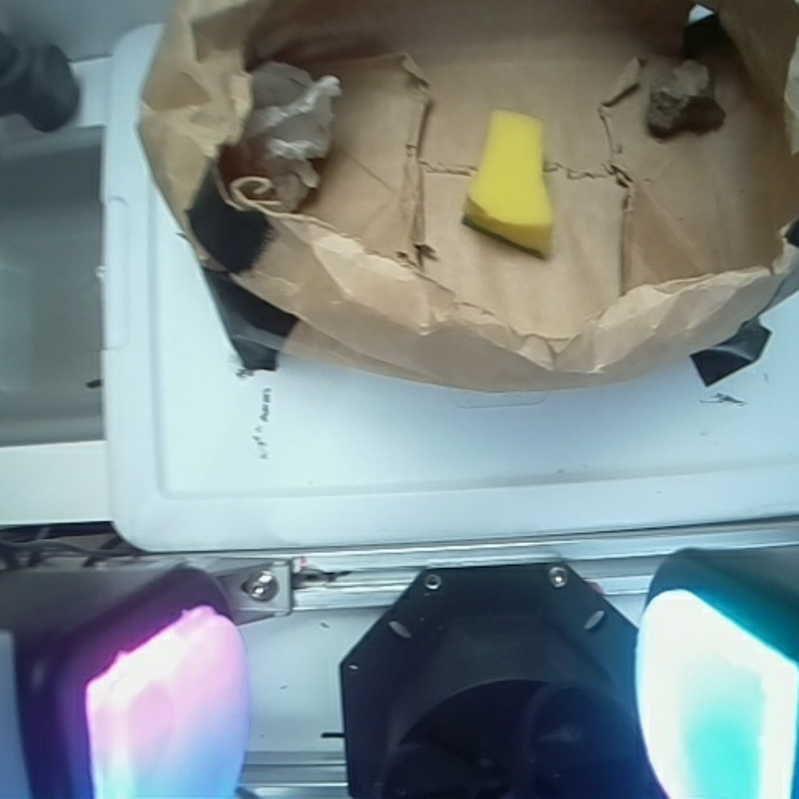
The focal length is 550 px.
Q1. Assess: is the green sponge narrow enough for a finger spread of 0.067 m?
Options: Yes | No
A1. Yes

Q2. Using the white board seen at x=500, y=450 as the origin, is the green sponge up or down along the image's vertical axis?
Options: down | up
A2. up

